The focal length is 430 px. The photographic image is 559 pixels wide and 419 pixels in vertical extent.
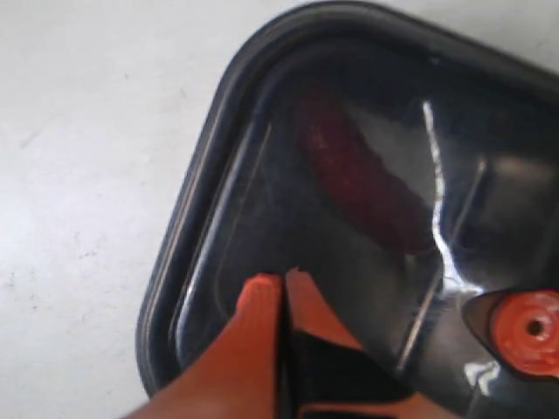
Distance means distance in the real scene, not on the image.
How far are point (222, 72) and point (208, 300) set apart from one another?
0.104 m

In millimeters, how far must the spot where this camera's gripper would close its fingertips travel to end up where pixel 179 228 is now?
86

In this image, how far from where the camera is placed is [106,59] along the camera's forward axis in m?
0.190

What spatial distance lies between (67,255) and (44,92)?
7.4cm

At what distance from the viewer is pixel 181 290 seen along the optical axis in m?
0.197

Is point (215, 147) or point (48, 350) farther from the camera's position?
point (48, 350)

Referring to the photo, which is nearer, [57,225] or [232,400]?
[232,400]

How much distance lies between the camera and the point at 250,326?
8.7cm

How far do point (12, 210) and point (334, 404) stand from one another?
0.189 metres

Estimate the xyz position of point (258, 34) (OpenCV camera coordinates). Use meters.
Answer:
(-0.008, -0.067, 0.185)

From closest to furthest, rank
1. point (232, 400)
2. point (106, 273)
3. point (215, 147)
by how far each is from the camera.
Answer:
1. point (232, 400)
2. point (215, 147)
3. point (106, 273)

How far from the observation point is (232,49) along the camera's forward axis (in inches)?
7.52

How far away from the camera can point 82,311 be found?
205 mm

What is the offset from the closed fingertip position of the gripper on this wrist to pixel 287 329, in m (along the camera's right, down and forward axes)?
(0.001, 0.000, -0.020)

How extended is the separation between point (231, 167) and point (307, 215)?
0.040 m

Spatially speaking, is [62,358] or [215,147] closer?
[215,147]

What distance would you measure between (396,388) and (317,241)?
0.416 ft

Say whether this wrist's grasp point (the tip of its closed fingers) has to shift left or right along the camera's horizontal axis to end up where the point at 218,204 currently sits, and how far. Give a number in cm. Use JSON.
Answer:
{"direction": "left", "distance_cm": 2.8}

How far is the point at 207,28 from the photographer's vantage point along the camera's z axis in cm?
19.0

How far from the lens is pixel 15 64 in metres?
0.189

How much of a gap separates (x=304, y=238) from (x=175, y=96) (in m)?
0.086

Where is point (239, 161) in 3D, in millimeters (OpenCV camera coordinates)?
(-17, -12, 188)

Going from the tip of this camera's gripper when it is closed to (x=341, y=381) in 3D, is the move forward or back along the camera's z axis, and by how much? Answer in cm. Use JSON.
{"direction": "back", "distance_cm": 5.2}

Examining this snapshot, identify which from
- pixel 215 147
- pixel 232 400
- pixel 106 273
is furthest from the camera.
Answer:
pixel 106 273

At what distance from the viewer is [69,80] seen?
19.1 centimetres

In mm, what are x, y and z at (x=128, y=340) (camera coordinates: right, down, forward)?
(-71, 72, 207)

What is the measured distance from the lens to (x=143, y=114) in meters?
0.194
